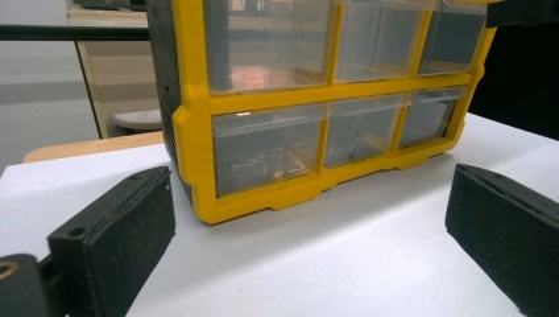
- Report the depth difference of the spot at pixel <117, 32> with respect to the spot at pixel <331, 247>.
(1) 616 mm
(2) 184 mm
(3) 337 mm
(4) 101 mm
- (1) 616 mm
- distance from camera to the spot at pixel <148, 267>?
(1) 147 mm
(2) 77 mm
- (2) 77 mm
- The spot at pixel <451, 103> further away than the spot at pixel <346, 108>?
(1) No
(2) Yes
- (2) Yes
- The spot at pixel <451, 103> to the spot at pixel <117, 32>, how far?
(1) 1365 mm
(2) 929 mm
(3) 2007 mm
(4) 632 mm
- (2) 929 mm
- From the camera, how far is the spot at pixel <182, 190>?
(1) 316 mm
(2) 156 mm
- (1) 316 mm
- Checking: how far is the spot at pixel <310, 165> from my camera right now?
(1) 642 mm
(2) 2741 mm
(3) 311 mm
(4) 1327 mm
- (3) 311 mm
